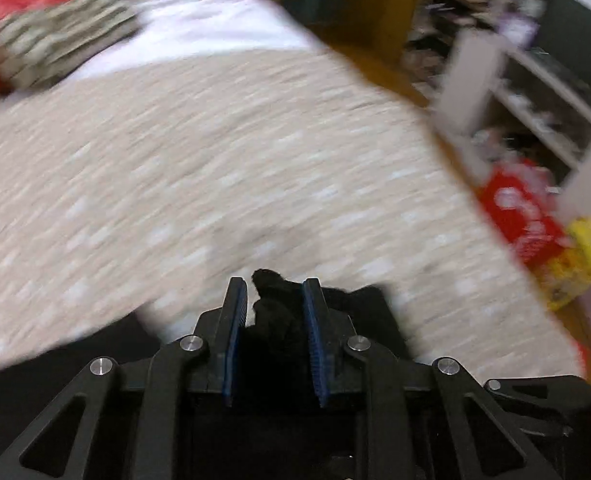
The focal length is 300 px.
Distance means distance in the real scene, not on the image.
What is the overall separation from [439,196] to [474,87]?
139.2 cm

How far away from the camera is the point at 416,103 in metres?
1.795

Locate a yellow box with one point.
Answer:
(581, 264)

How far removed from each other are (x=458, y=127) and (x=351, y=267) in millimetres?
1606

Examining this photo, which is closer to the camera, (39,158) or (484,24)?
(39,158)

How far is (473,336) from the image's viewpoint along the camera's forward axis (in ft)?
0.778

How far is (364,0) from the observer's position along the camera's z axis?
7.093ft

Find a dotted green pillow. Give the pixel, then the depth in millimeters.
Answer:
(59, 32), 353 millimeters

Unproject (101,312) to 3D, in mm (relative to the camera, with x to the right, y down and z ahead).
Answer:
(-149, 60, 193)

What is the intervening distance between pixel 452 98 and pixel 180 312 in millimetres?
1772

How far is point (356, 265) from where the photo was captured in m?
0.261

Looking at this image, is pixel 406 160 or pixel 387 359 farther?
pixel 406 160

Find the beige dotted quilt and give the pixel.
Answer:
(180,192)

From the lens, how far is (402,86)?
6.357 ft

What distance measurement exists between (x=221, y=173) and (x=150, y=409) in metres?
0.277

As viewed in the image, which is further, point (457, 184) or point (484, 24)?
point (484, 24)

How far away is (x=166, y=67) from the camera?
0.430m

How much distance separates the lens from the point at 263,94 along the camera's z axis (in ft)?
1.318

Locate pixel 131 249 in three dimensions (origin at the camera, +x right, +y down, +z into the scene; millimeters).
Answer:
(-141, 10, 231)

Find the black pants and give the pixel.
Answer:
(35, 375)

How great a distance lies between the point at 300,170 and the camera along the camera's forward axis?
12.68 inches

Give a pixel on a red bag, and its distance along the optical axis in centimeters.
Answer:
[523,216], 78.7 centimeters
